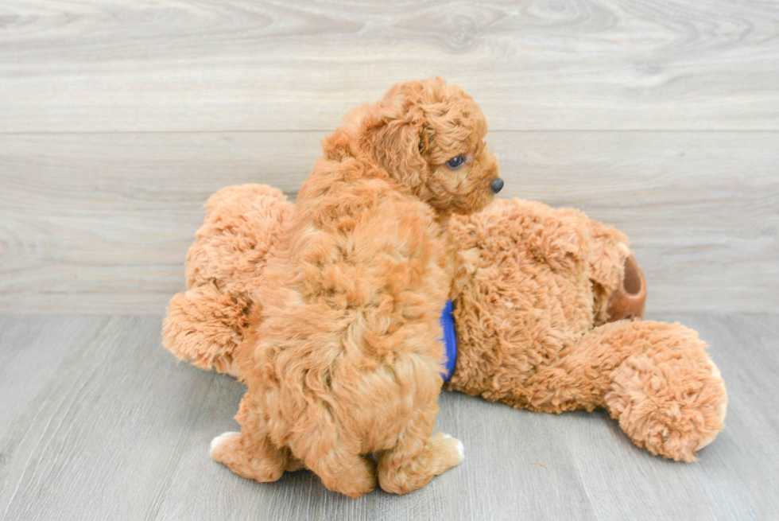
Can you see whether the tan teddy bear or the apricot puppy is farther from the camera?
The tan teddy bear
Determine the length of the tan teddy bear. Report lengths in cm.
Approx. 40.5 centimetres
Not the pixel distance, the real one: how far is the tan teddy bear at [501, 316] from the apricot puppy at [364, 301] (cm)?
Approx. 15.1 centimetres
